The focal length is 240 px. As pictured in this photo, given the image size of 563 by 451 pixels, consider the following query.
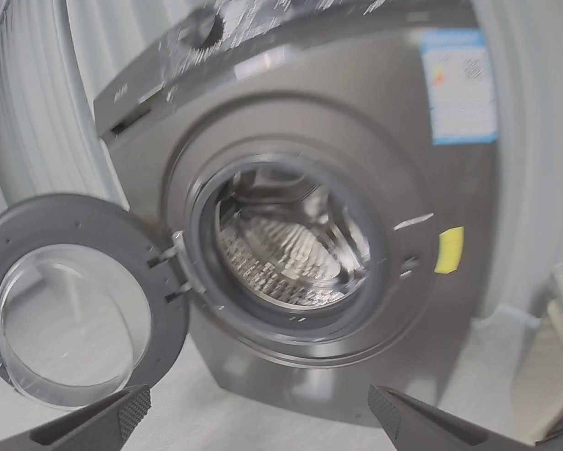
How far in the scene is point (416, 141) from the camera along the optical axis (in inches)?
9.35

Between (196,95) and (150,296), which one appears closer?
(196,95)

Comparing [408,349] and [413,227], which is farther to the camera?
[408,349]

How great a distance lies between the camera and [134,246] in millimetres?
369

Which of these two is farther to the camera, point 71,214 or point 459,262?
point 71,214

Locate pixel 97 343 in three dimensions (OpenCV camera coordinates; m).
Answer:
(-0.354, 0.216, 0.338)

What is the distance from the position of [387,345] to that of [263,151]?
345 mm

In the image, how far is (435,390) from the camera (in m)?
0.330

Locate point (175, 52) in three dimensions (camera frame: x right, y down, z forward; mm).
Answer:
(-137, -246, 280)

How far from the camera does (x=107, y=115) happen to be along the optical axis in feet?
1.185

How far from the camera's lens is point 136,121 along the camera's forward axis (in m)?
0.351

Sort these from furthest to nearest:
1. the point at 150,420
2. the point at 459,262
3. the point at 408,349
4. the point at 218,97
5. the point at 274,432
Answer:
the point at 150,420 > the point at 274,432 > the point at 408,349 > the point at 218,97 > the point at 459,262

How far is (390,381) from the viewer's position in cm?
35.8

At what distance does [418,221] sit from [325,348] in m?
0.267

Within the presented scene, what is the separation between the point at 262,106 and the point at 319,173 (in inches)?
4.22

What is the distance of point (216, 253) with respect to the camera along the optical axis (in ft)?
1.532

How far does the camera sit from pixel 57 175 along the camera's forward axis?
3.902ft

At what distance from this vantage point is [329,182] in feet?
0.960

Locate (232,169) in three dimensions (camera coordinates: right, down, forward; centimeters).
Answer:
(-6.7, -8.0, 33.0)

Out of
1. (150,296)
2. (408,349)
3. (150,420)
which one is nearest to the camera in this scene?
(408,349)

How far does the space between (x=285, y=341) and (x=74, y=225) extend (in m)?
0.431

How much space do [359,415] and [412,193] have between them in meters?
0.486

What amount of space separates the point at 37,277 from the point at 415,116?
0.576 metres
